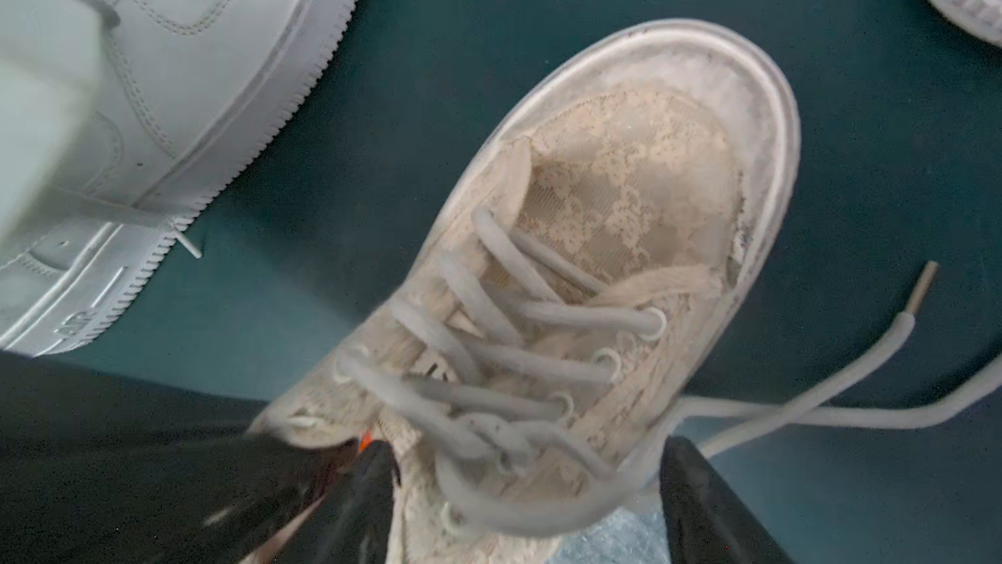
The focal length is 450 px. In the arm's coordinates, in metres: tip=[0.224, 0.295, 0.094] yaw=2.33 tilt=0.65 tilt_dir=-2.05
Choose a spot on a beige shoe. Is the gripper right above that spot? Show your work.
Beige shoe: at (614, 245)
Going straight down, the gripper lands at: (518, 459)
Gap right in the image ~ 0.021 m
Gap up in the image ~ 0.050 m
Image right, in the arm's axes = (cos(yaw), sin(yaw)) = (cos(2.33), sin(2.33)) = (-0.688, 0.725)
Image up, in the arm's axes = (-sin(yaw), cos(yaw)) = (-0.725, -0.688)
Move = gap right * image right + gap up * image up = 0.021 * (-0.688, 0.725) + 0.050 * (-0.725, -0.688) = (-0.051, -0.019) m
Target = tip + move = (0.224, 0.295) + (-0.051, -0.019) = (0.173, 0.276) m
Distance to move = sqrt((-0.051)**2 + (-0.019)**2) = 0.054 m
Lined up (within 0.02 m)? 0.054 >= 0.02, so no
